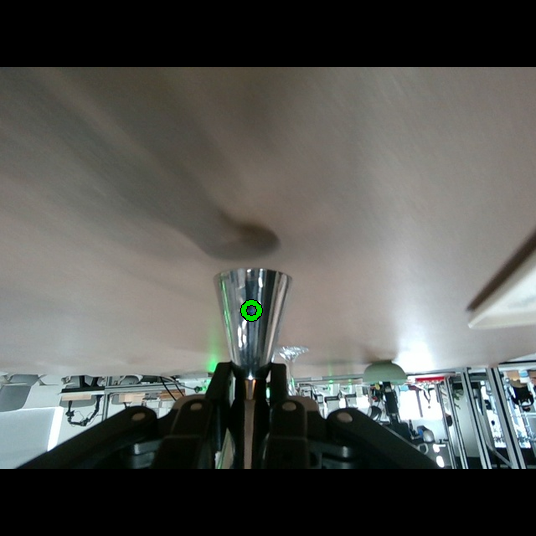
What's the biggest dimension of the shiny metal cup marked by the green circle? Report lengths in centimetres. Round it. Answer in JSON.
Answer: {"value_cm": 4}
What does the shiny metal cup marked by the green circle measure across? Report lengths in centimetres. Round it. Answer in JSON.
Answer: {"value_cm": 3}
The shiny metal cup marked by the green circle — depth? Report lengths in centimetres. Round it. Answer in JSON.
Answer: {"value_cm": 14}
